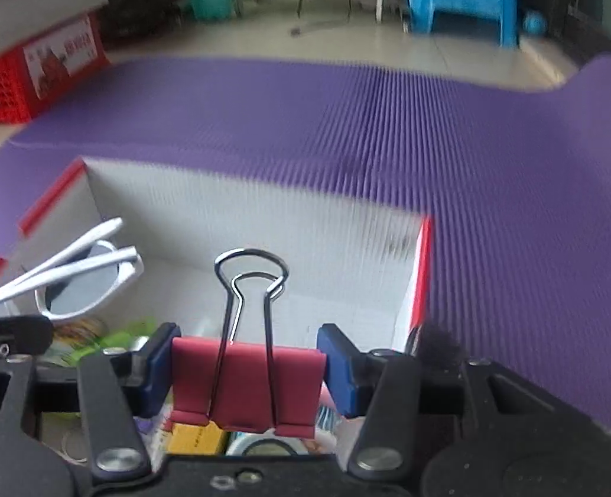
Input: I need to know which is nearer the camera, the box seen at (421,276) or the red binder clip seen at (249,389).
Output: red binder clip
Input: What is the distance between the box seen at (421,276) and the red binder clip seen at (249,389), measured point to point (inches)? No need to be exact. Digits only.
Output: 6
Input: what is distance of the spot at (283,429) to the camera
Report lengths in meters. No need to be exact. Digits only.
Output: 0.12
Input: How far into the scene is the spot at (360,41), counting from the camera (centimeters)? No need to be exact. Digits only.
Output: 105
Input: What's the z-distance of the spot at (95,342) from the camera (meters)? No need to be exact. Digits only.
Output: 0.28
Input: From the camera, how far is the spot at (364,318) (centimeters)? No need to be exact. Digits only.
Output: 35
